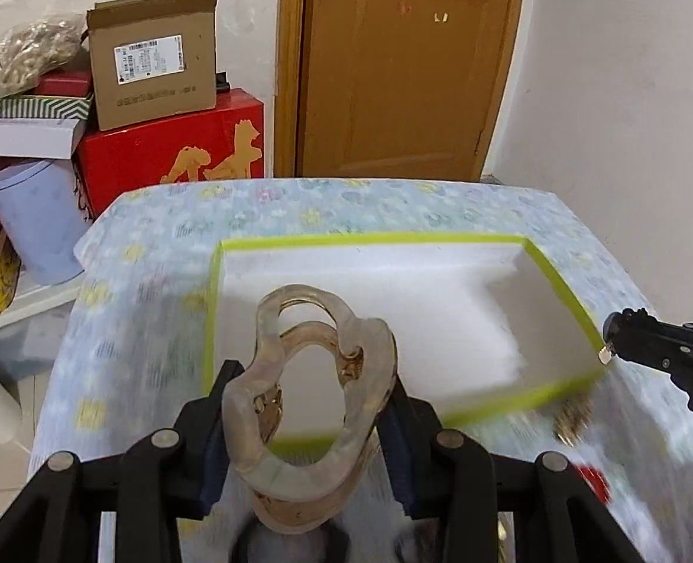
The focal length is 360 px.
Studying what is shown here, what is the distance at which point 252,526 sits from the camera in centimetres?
14.3

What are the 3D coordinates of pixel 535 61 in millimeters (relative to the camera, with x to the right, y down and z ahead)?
(761, -833, 1084)

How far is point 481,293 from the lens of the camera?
0.298 meters

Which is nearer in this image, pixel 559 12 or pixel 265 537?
pixel 265 537

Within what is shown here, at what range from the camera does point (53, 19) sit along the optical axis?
0.315 metres

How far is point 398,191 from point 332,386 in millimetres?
264

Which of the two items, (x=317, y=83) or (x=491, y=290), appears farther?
(x=317, y=83)

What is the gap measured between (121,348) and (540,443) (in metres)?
0.291

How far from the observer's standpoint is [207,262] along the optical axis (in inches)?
11.16

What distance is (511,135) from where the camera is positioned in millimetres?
1324

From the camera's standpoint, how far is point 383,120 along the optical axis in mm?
1024

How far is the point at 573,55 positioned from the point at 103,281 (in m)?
1.465

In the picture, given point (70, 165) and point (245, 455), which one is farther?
point (70, 165)

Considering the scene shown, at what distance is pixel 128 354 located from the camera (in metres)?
0.208

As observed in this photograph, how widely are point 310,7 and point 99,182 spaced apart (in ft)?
2.070

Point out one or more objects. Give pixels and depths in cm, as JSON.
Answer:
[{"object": "wooden door", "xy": [406, 46], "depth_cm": 88.1}, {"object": "lime-green tray", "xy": [557, 277], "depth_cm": 28.2}]

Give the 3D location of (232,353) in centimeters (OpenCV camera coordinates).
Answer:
(-7.2, 4.6, 22.2)

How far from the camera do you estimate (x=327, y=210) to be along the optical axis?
1.185 ft
